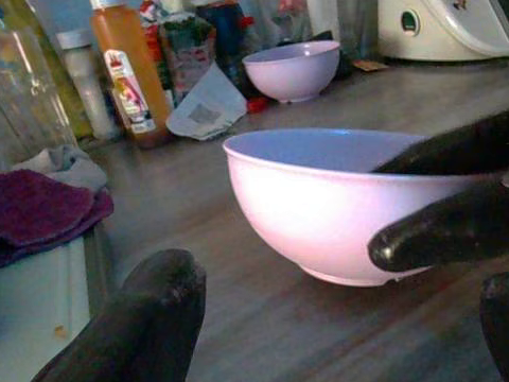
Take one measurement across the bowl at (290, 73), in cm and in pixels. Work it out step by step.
True size ~ 11.9 cm
Opposite edges: (251, 79), (337, 67)
Apparent size = sqrt((337 - 251)**2 + (79 - 67)**2) = 87 px
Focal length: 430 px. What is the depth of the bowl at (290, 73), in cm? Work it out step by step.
Distance = focal length * true size / apparent size = 430 * 11.9 / 87 = 58.8 cm
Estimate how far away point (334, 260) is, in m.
0.18
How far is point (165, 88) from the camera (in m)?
0.56
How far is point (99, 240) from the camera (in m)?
0.30
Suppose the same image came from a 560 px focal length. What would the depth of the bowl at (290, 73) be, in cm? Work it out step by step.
Distance = focal length * true size / apparent size = 560 * 11.9 / 87 = 76.6 cm
